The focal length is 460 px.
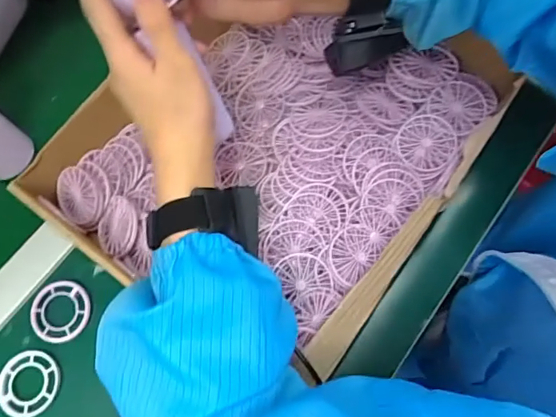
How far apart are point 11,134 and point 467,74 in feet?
1.445

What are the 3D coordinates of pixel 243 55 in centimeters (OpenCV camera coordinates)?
(-3.6, -15.8, 47.4)

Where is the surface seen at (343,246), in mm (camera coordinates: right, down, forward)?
(53, 31, 369)

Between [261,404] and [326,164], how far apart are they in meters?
0.215

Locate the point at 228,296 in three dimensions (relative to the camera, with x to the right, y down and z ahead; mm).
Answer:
(-28, 50, 262)

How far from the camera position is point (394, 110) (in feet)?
1.391

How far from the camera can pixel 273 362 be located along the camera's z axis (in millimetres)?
265

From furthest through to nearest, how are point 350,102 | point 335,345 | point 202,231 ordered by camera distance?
point 350,102, point 335,345, point 202,231

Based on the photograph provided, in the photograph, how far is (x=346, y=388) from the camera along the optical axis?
26.9 cm

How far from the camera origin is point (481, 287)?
343 mm

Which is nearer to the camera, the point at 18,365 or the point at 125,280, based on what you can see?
the point at 125,280

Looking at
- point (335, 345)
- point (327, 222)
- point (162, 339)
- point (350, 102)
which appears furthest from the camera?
point (350, 102)

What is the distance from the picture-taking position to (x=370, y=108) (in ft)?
1.389

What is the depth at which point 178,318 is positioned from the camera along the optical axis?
251 mm

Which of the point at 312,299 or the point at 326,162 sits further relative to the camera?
the point at 326,162

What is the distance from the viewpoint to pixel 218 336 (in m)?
0.256

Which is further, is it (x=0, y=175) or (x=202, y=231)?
(x=0, y=175)

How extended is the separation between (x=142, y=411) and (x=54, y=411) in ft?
0.579

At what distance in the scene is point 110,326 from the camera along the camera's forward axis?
0.925 ft

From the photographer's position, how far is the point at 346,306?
0.343 meters

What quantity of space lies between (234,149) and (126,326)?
0.219 meters

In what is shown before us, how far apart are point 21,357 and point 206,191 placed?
24.6 centimetres

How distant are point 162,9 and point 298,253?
0.203m
